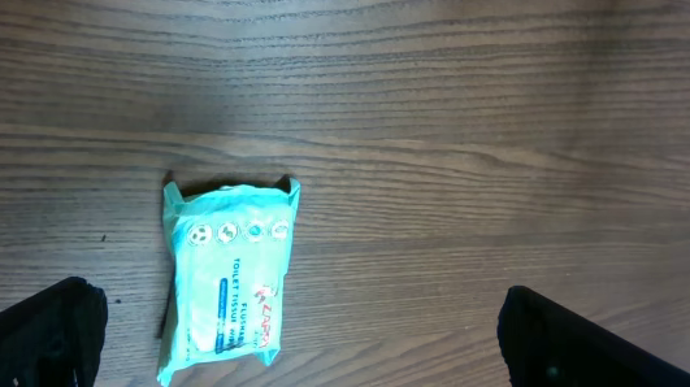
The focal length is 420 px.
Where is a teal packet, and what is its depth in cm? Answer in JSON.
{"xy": [228, 225], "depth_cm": 23.1}
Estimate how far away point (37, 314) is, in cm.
7.6
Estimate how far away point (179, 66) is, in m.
0.217
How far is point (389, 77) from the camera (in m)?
0.259
